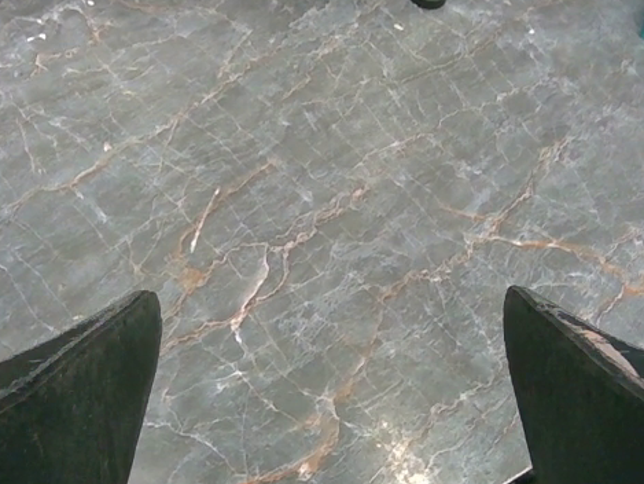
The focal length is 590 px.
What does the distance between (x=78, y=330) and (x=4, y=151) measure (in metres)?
0.193

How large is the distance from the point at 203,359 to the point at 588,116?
0.781 feet

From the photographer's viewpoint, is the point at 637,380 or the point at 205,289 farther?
the point at 205,289

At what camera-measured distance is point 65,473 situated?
0.098m

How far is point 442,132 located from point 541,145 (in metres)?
0.053

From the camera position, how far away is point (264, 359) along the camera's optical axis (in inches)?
9.77

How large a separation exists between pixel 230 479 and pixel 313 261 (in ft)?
0.314

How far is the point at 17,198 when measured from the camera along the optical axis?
26.4 cm

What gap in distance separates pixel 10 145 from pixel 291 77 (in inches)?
5.42

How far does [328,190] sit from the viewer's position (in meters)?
0.283

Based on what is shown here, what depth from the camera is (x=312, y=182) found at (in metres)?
0.284

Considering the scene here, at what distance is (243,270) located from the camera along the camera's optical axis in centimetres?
26.3

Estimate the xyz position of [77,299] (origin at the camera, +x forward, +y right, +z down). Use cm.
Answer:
(25.0, -10.2, 2.4)

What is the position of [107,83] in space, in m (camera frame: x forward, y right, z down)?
(0.293, -0.105, -0.078)

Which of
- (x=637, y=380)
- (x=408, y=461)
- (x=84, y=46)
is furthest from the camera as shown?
(x=84, y=46)

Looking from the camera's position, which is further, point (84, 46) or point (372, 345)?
point (84, 46)

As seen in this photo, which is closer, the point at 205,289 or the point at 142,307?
the point at 142,307

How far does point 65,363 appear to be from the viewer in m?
0.099

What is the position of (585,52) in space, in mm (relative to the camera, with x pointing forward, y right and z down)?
(337, 153, -110)

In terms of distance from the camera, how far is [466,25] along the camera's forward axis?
0.334 metres

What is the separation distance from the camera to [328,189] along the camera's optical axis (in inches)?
11.13

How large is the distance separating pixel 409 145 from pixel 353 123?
0.100ft

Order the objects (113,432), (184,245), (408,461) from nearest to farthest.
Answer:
(113,432)
(408,461)
(184,245)
